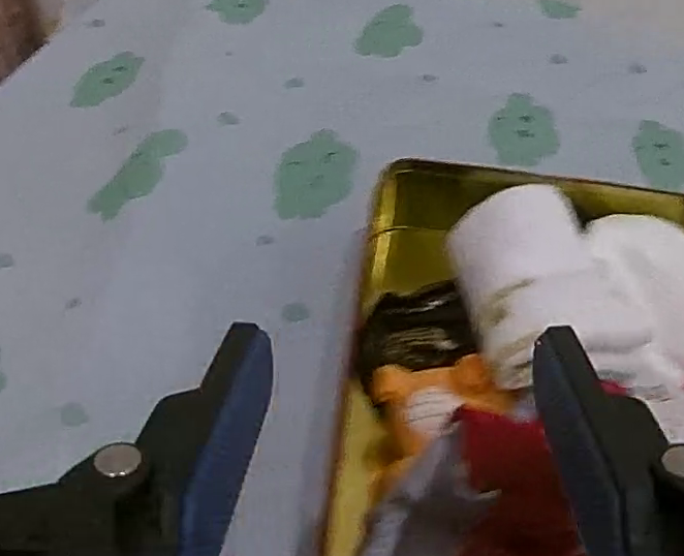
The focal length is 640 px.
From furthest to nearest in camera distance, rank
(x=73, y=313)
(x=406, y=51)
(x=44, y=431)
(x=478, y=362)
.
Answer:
(x=406, y=51) → (x=73, y=313) → (x=44, y=431) → (x=478, y=362)

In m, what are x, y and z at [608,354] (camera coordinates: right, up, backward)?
(0.088, -0.028, -0.200)

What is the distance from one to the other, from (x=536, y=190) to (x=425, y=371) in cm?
8.5

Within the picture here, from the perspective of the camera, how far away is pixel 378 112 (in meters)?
0.387

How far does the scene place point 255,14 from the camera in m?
0.451

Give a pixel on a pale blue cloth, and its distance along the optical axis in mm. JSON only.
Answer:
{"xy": [226, 198], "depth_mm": 336}

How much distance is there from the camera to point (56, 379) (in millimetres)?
262

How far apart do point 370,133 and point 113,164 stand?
15.5cm

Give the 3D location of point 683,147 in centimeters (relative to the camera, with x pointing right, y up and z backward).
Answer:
(22.3, 7.9, -36.7)

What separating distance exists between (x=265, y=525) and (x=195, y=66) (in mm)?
301

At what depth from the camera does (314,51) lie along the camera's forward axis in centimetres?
42.4

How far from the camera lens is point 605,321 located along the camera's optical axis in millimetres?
201

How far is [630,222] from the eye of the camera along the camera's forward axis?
27.0 centimetres

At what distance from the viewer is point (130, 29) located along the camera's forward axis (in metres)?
0.444

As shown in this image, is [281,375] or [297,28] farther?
[297,28]

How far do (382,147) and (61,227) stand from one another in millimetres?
190

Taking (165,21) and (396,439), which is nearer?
(396,439)

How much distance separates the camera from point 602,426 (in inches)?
3.41
